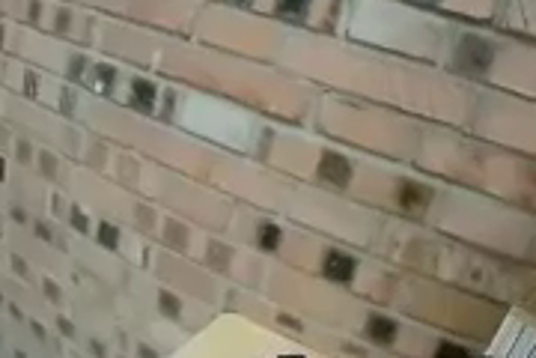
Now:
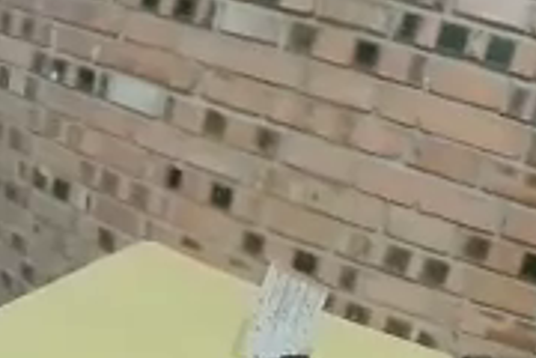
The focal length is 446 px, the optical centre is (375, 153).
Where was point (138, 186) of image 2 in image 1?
[217, 243]
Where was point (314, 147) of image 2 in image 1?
[480, 209]
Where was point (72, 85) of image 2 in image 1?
[124, 100]
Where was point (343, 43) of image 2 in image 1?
[535, 66]
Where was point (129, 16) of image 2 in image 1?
[207, 11]
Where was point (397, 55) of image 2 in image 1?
out of view
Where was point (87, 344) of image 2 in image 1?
out of view
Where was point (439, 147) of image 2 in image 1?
out of view
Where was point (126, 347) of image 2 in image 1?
out of view
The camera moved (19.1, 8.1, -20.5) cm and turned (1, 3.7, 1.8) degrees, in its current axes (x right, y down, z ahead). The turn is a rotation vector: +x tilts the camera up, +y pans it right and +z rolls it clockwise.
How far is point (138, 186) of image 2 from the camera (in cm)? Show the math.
Match in image 1: (217, 243)
Lens distortion: too large to triangulate
Estimated depth ≈ 78.9 cm
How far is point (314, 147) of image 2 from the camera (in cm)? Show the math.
Match in image 1: (480, 209)
Lens distortion: small
Corrected for the turn = (480, 209) rotated by (-1, -3.7, -1.8) degrees = (452, 213)
Disparity in x = 452 - 314 = 138 px
Pixels from centre = 452 - 375 = 77 px
Depth = (focal length * move right - pixels from centre * move ahead) / disparity = (446 * 19.1 - 77 * (-20.5)) / 138 = (8518.6 - (-1578.5)) / 138 = 10097.1 / 138 = 73.2 cm
